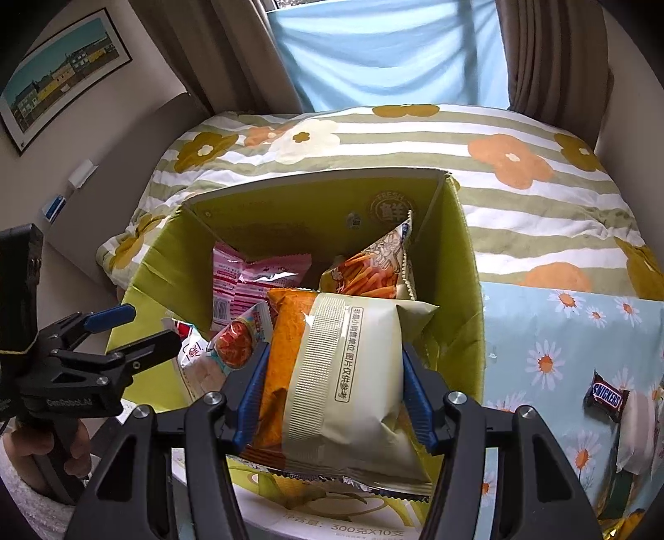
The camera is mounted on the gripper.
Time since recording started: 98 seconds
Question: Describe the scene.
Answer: A gripper with black and blue fingers is at a large orange and cream package above an open yellow-green box holding other snack packets. Behind it is a bed by a curtained window, and a few more wrapped items lie on a blue cloth to the right.

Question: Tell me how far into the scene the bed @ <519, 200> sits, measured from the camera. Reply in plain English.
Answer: Along the camera's viewing axis, the bed @ <519, 200> is 19.2 inches out.

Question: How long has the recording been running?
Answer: 98 seconds

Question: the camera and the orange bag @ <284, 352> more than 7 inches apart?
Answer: no

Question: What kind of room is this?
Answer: A bedroom

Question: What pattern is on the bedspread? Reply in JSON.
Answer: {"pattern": "stripes with large flowers"}

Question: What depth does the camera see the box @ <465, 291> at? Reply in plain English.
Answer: The box @ <465, 291> has a depth from the camera of 5.2 inches.

